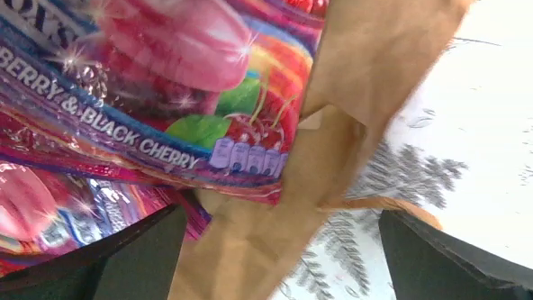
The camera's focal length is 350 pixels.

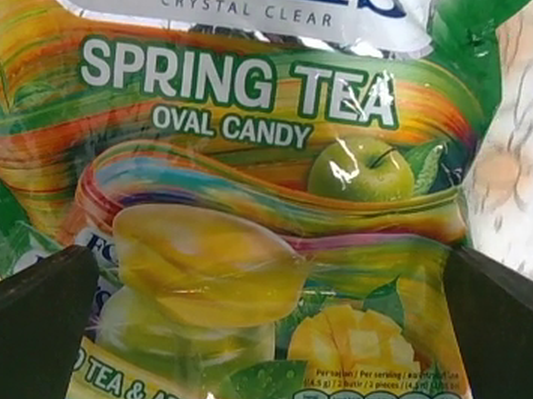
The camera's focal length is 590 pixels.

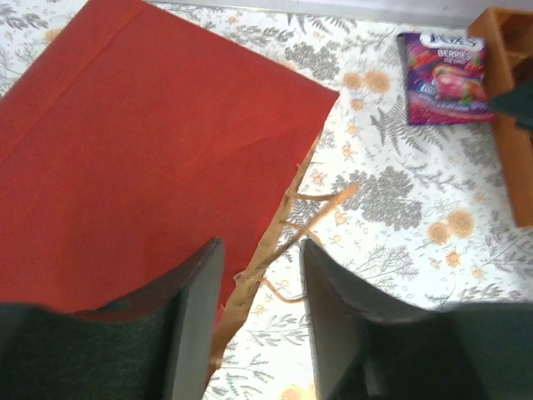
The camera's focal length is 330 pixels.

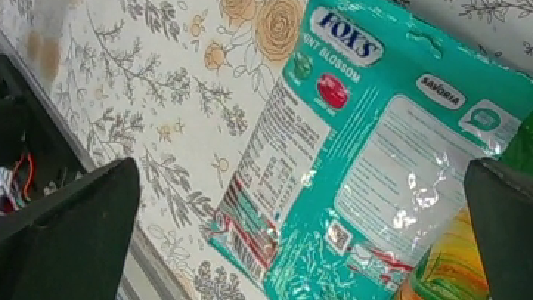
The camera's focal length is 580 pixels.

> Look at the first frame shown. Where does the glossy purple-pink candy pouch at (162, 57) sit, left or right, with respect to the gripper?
left
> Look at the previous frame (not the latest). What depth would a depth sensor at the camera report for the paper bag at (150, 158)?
approx. 9.5 in
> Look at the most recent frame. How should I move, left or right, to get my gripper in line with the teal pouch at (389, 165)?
right
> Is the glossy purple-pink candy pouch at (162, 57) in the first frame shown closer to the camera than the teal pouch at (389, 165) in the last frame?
yes
